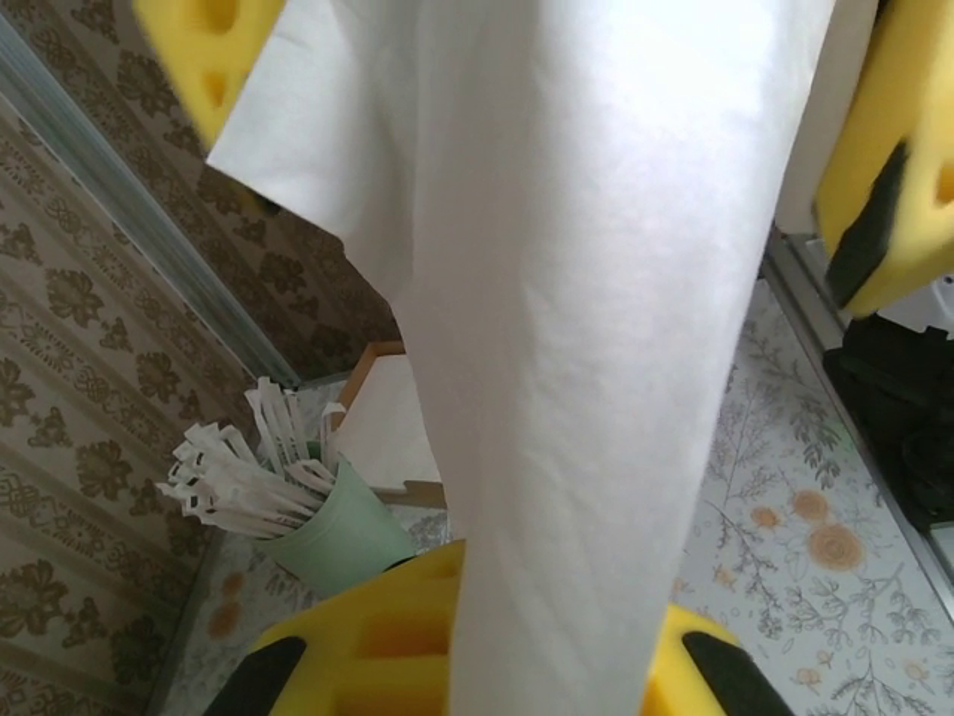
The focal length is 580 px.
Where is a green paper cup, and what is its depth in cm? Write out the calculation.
Location: (352, 537)
Endpoints: (301, 580), (382, 503)
Size in the image = sqrt((382 - 301)**2 + (580 - 503)**2) = 112 px
Real size ~ 9.8 cm
Distance from the camera = focal length * real size / size in the image = 580 * 9.8 / 112 = 50.8 cm
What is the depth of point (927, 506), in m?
0.460
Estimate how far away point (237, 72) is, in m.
0.090
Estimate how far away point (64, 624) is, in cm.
55.3
